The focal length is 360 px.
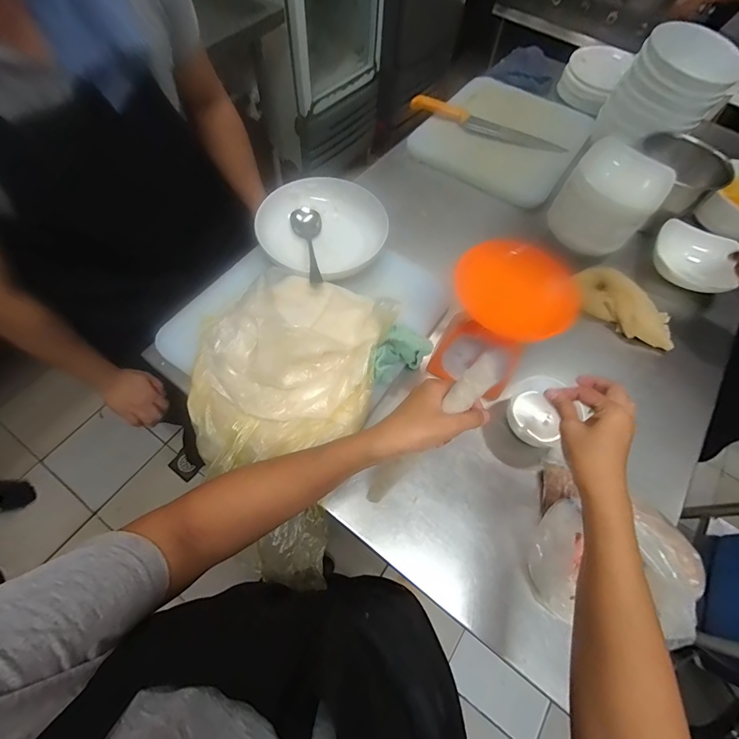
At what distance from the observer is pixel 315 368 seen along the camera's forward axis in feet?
1.633

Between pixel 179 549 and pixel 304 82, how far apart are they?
163.6 cm

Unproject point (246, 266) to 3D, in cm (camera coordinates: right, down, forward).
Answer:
(-21.2, -17.7, 61.6)

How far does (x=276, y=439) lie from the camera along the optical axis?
46.5 centimetres

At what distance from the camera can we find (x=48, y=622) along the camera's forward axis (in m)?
0.202

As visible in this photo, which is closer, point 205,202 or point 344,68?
point 205,202

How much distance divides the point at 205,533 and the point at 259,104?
1.558 meters

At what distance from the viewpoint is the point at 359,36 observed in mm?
1498

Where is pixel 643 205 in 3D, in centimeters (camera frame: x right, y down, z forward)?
(45.4, -27.1, 59.1)

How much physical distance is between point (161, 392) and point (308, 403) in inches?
21.63

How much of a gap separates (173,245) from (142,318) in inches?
6.86

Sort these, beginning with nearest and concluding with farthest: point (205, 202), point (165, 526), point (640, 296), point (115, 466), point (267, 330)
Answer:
1. point (165, 526)
2. point (267, 330)
3. point (640, 296)
4. point (205, 202)
5. point (115, 466)

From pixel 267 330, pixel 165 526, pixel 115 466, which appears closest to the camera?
pixel 165 526

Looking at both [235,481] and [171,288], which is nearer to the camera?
[235,481]

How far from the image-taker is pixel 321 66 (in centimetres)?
148.2

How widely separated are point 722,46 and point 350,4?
1.356 metres

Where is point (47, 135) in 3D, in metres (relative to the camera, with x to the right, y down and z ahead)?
(-0.414, -0.301, 0.459)

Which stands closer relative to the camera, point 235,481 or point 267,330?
point 235,481

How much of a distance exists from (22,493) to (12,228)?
1.146 meters

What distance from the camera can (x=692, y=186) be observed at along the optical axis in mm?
680

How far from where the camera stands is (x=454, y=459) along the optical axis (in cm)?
51.2

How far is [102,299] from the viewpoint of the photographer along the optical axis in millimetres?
693

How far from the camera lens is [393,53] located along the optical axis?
166.1 centimetres
